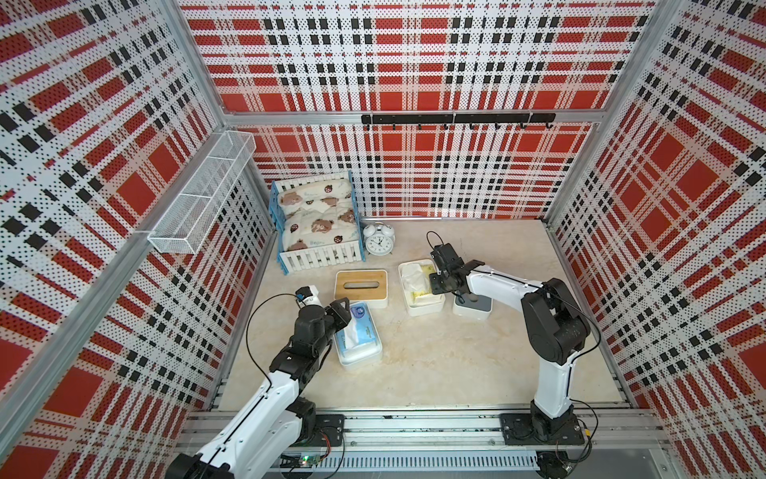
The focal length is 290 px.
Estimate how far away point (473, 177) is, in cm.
114.4
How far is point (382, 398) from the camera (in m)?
0.806
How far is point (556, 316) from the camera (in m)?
0.551
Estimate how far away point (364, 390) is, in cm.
82.0
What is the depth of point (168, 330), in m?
0.716
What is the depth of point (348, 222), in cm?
110.3
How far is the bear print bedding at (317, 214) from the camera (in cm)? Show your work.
Real span ≈ 24.0 cm
Opposite edges: (312, 183), (322, 245)
Span in pixels = √((322 - 312)² + (245 - 183)²) = 63 px
Distance = focal length · real span / span in pixels = 290 · 24.0 / 63 = 110.5 cm
